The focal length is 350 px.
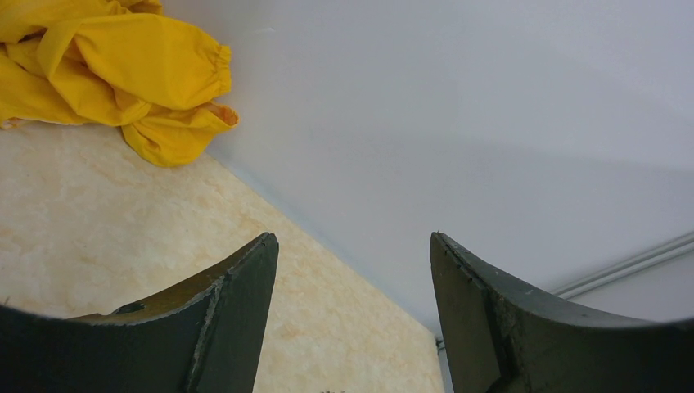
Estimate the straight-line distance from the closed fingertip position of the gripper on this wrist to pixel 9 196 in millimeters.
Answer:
448

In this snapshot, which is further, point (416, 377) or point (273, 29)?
point (416, 377)

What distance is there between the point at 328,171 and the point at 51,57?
45.1cm

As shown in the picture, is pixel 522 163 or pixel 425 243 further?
pixel 425 243

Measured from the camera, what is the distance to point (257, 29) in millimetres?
567

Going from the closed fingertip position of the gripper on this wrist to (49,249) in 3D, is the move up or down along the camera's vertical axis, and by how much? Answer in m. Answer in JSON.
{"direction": "down", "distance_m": 0.039}

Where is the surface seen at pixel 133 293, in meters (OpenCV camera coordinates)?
(-0.274, 0.121, 0.437)

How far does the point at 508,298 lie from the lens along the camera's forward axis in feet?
0.266

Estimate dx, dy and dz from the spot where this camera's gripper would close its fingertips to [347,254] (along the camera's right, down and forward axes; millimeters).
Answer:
(-13, 121, 719)

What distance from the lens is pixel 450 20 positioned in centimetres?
55.3

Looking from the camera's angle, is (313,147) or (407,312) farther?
(407,312)

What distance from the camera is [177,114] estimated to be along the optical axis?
551 mm

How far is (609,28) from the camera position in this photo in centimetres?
55.4

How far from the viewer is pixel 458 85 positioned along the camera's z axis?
613 mm

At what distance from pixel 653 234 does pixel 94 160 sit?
1.115 meters

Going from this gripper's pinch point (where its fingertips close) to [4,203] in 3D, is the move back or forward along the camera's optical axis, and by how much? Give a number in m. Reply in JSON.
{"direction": "forward", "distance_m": 0.230}

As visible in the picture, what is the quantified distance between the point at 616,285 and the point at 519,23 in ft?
2.352

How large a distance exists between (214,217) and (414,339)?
624 millimetres

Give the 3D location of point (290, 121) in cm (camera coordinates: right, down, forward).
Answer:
(-11.6, -14.0, 66.0)

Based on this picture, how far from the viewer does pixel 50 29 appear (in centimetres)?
41.0

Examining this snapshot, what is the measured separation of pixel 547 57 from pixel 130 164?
2.248ft

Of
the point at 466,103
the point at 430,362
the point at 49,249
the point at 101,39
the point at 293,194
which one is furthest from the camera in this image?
the point at 430,362

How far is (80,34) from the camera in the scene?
43.2 cm

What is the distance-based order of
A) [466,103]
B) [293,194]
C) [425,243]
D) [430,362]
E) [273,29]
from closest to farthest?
[273,29], [466,103], [293,194], [425,243], [430,362]

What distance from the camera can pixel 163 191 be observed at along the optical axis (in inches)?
21.72

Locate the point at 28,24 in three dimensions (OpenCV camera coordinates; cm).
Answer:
(-38.7, -20.6, 41.8)

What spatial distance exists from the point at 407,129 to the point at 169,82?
40.2 centimetres
